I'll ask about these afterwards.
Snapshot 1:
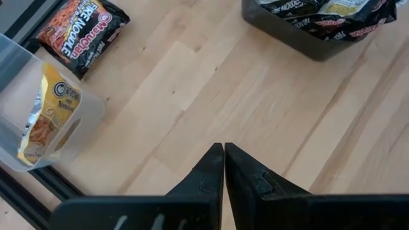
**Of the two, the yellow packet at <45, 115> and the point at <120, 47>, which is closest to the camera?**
the yellow packet at <45, 115>

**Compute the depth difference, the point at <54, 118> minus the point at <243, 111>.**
around -0.081 metres

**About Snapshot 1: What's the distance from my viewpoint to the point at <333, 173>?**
around 0.326 metres

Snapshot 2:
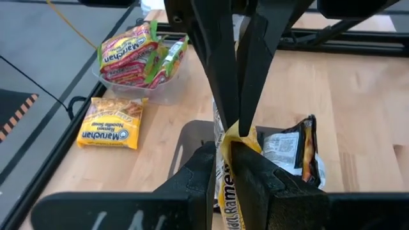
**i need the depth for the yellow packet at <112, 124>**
around 0.425 metres

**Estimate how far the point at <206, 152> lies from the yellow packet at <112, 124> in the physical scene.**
around 0.387 metres

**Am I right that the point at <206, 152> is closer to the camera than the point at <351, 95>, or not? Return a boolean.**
true

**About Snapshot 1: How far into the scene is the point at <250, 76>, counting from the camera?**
around 0.358 metres

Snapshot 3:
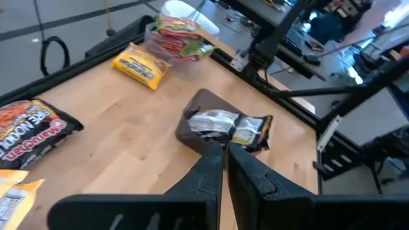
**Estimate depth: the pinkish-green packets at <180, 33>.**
around 0.601 metres

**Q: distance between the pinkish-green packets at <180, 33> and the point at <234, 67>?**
around 0.292 metres

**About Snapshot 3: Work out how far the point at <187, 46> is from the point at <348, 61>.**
around 4.118 metres

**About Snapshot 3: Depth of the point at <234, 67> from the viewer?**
around 0.821 metres

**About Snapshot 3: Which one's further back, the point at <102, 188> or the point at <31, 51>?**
the point at <31, 51>

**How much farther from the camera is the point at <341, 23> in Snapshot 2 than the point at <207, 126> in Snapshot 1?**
0.118 metres

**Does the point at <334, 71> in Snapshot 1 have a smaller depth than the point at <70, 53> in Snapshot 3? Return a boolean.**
true

